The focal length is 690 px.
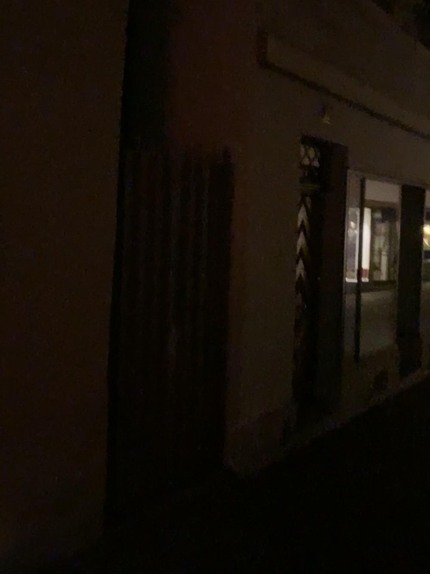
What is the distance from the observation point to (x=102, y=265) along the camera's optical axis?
354 cm

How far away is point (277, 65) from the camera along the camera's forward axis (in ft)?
15.1

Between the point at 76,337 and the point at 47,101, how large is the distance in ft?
3.73

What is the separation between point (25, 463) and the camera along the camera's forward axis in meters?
3.25

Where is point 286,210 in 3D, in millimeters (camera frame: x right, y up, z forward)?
(518, 547, 4934)

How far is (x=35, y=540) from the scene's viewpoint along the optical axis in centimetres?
334

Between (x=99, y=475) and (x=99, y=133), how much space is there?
175cm

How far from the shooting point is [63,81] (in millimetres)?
3165

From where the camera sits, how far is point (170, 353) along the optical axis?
13.8ft

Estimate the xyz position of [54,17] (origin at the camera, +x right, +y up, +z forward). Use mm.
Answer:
(-725, 1214, 3064)

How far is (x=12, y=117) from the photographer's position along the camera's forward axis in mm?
2943

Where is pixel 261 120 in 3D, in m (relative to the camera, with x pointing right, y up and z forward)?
(0.31, 1.13, 4.63)

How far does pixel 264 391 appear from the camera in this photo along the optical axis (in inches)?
196

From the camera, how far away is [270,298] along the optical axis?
16.2ft
